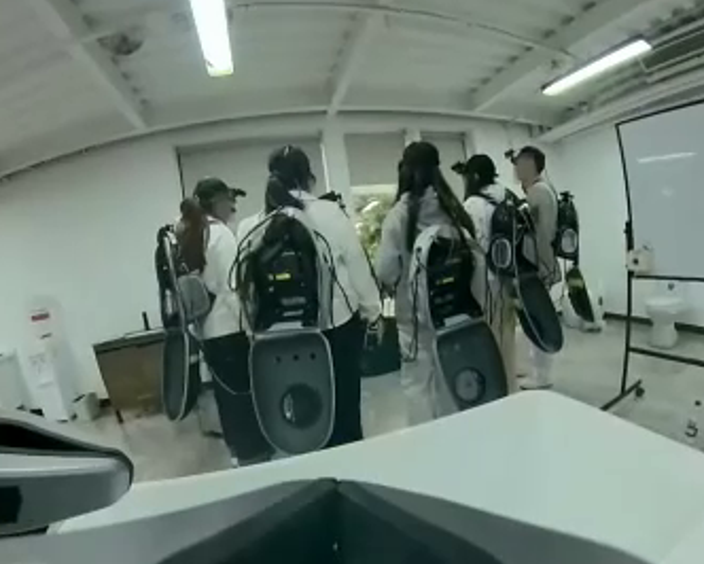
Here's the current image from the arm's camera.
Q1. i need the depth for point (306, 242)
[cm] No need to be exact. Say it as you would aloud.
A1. One hundred six centimetres.

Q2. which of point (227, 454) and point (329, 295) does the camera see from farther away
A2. Point (227, 454).

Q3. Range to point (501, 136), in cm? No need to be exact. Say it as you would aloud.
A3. Three hundred seventy-six centimetres.

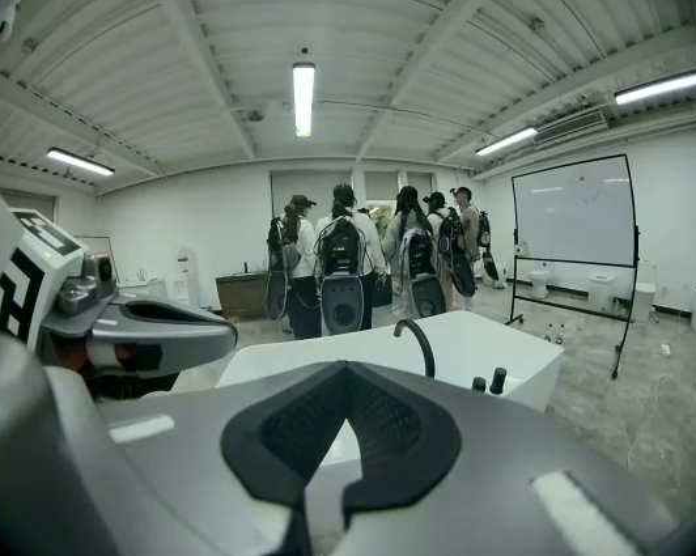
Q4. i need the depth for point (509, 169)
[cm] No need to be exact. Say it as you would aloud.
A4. Two hundred eighty-eight centimetres.

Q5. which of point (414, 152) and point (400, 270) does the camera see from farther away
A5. Point (414, 152).

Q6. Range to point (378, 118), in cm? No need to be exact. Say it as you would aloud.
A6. Two hundred seven centimetres.

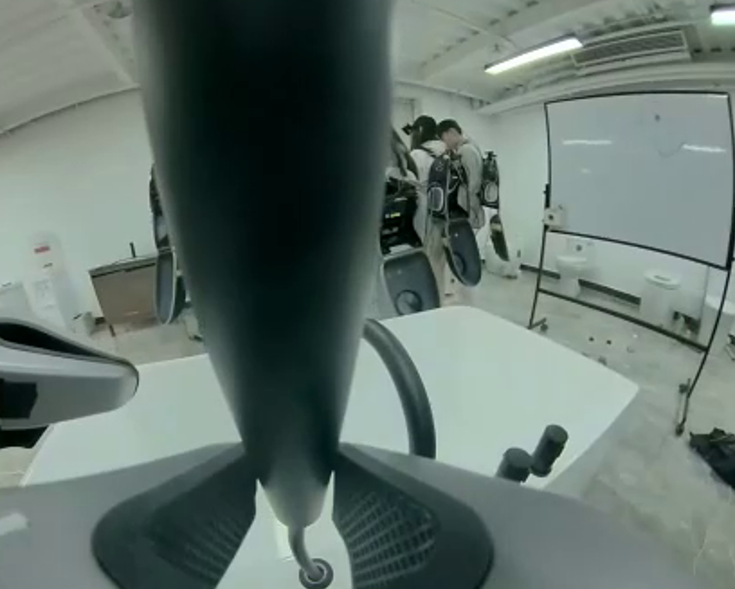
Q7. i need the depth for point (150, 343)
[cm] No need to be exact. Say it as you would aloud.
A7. One hundred ninety-one centimetres.

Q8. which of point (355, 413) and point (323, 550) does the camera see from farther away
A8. Point (355, 413).

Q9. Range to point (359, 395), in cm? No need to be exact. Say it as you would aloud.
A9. Sixty-seven centimetres.

